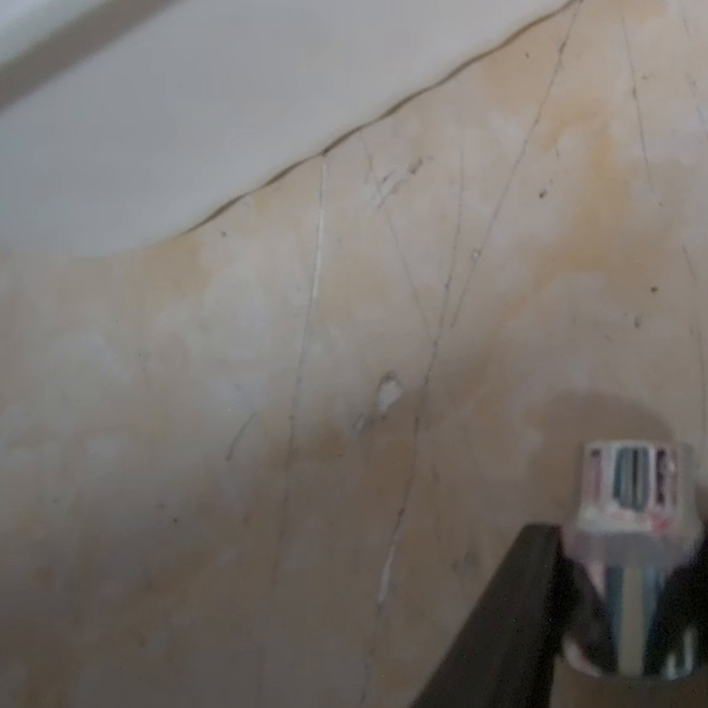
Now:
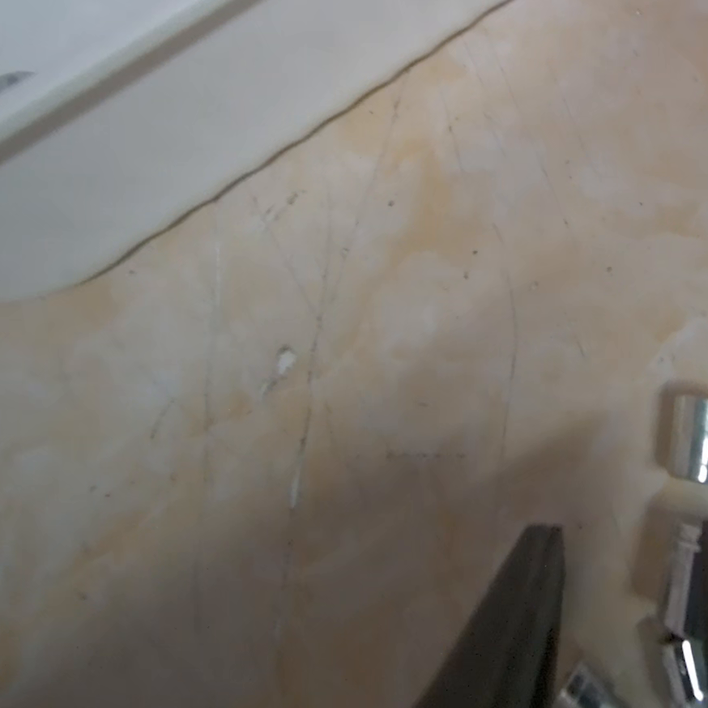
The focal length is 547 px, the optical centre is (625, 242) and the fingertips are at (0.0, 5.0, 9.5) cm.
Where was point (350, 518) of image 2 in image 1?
[450, 641]
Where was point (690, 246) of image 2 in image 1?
out of view
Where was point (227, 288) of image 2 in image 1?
[327, 278]
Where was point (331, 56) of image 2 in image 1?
out of view
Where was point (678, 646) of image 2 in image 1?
out of view
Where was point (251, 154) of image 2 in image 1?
[367, 104]
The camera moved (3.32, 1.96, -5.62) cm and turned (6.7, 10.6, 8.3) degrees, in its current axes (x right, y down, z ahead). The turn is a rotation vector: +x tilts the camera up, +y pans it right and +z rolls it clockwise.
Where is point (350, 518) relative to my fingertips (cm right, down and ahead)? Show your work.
Same point in image 1: (450, 641)
Lens distortion: small
Without the rotation = (450, 641) rotated by (-6.7, -10.6, -8.3) degrees = (382, 820)
Disparity in y = 820 − 518 = 302 px
Pixels from centre = 820 − 242 = 578 px
Depth = (focal length × move down − pixels from centre × move ahead) ÷ disparity = (547 × 1.96 − 578 × (-5.62)) ÷ 302 = (1072.12 − (-3248.36)) ÷ 302 = 4320.48 ÷ 302 = 14.3 cm
Right of the camera ≈ -7.2 cm
Down from the camera ≈ 6.8 cm
From the fingertips = (right, down, depth) − fingertips = (-7.2, 6.8, 14.3) − (0.0, 5.0, 9.5) = (-7.2, 1.8, 4.8) cm
Is that point where the fingertips would close? no
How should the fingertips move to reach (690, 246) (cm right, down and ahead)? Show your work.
Same point in image 1: out of view, so can't triangulate
Depth ≈ 16.4 cm
Right of the camera = (x − centre x) × depth ÷ focal length = (690 − 625) × 16.4 ÷ 547 = 1.9 cm
Down from the camera = (y − centre y) × depth ÷ focal length = (246 − 242) × 16.4 ÷ 547 = 0.1 cm
From the fingertips = (right, down, depth) − fingertips = (1.9, 0.1, 16.4) − (0.0, 5.0, 9.5) = (1.9, -4.9, 6.9) cm
Is that point where the fingertips would close? no
